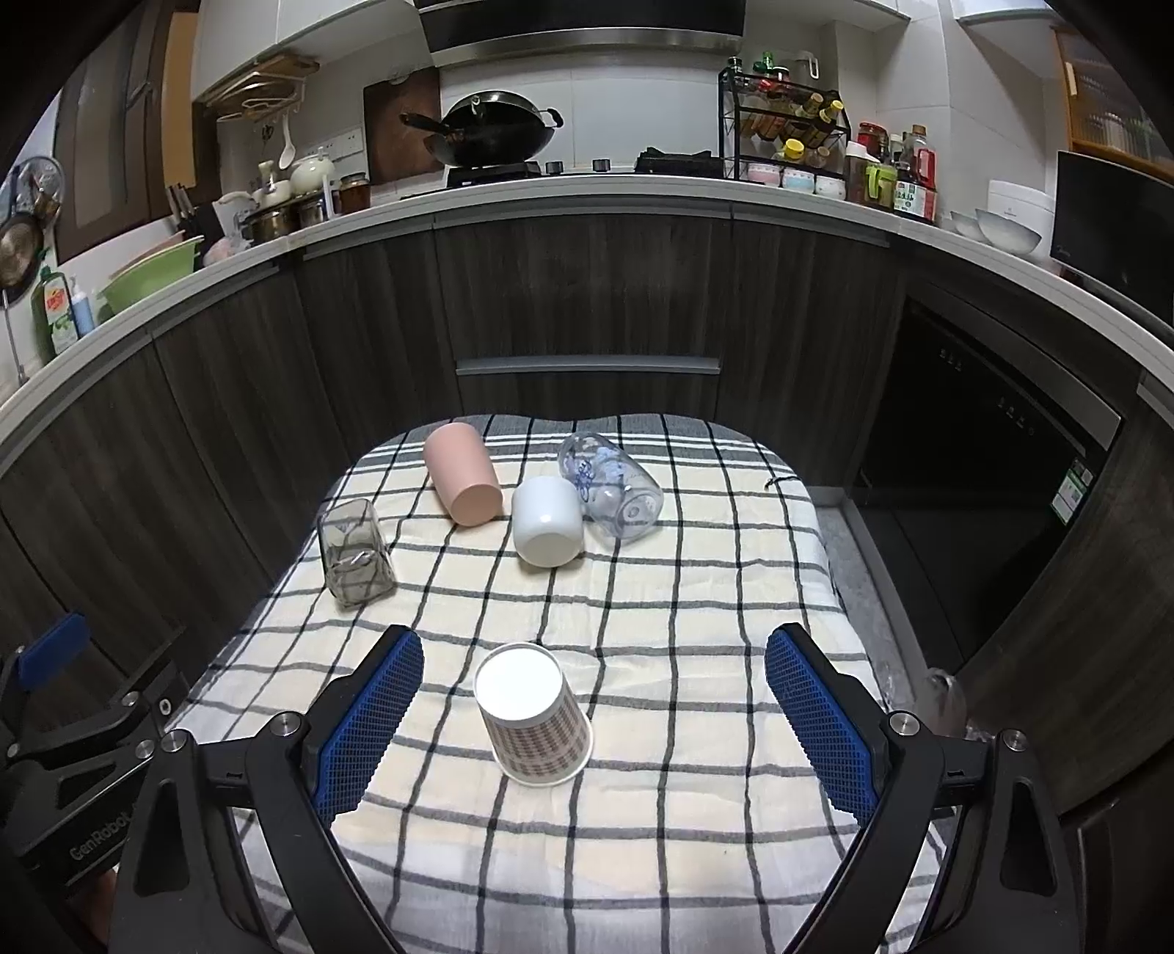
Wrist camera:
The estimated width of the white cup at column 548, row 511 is 64 mm.
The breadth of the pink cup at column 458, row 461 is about 66 mm.
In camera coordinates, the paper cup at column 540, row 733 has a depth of 227 mm.
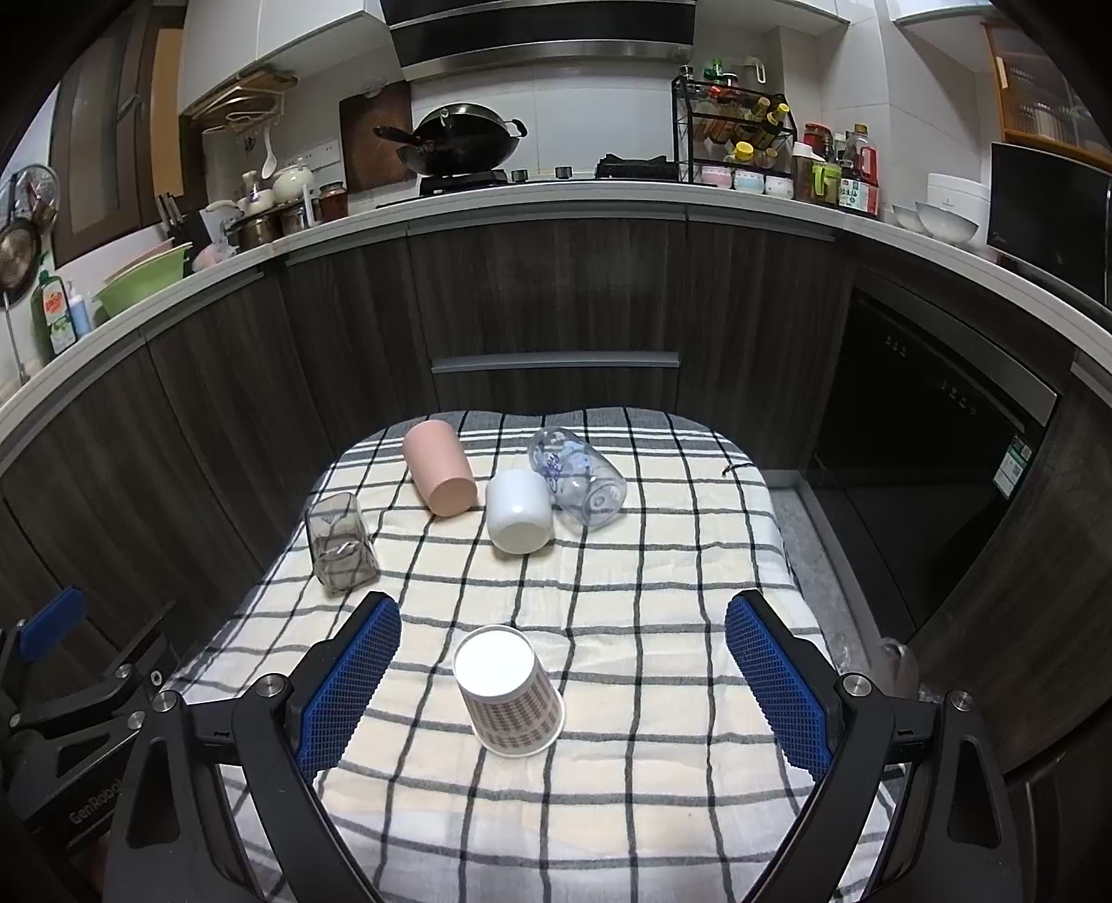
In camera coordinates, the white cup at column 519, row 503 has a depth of 405 mm.
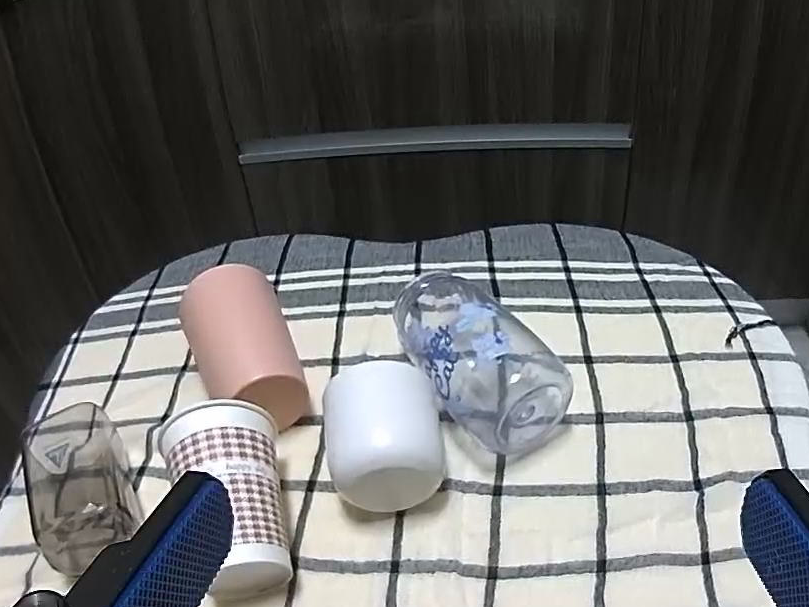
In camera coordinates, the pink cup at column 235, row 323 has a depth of 376 mm.
